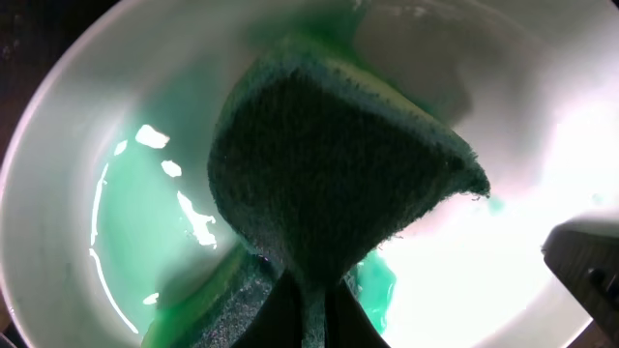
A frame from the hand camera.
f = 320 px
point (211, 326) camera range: 10.9 centimeters
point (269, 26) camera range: 8.0 centimeters
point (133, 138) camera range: 9.0 centimeters
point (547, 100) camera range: 9.6 centimeters
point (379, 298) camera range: 12.0 centimeters
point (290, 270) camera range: 8.7 centimeters
